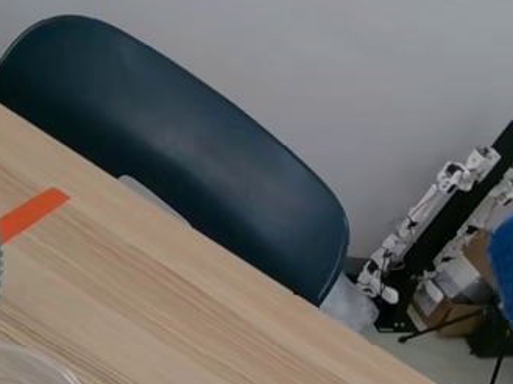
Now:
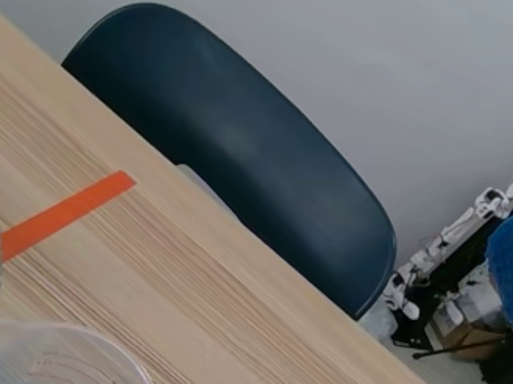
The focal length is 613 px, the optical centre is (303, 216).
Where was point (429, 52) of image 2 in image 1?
[368, 34]
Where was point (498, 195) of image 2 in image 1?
[458, 168]
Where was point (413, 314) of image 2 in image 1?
[393, 298]
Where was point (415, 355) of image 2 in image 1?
[401, 338]
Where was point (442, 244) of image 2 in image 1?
[410, 224]
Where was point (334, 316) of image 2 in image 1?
[298, 307]
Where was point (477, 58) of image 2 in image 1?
[417, 35]
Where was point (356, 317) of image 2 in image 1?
[318, 303]
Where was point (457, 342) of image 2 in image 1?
[441, 320]
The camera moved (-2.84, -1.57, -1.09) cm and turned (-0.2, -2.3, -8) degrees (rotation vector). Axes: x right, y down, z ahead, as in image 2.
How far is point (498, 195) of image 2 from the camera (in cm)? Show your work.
In image 1: (458, 168)
Lens distortion: small
Corrected for the turn = (458, 168) rotated by (0.2, 2.3, 8) degrees = (490, 189)
Disparity in x = 490 − 498 = -8 px, too small to triangulate
Depth by eye ≈ 173.8 cm
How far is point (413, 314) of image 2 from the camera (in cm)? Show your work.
In image 1: (393, 298)
Lens distortion: small
Corrected for the turn = (393, 298) rotated by (0.2, 2.3, 8) degrees = (406, 310)
Disparity in x = 406 − 413 = -7 px, too small to triangulate
Depth by eye ≈ 193.3 cm
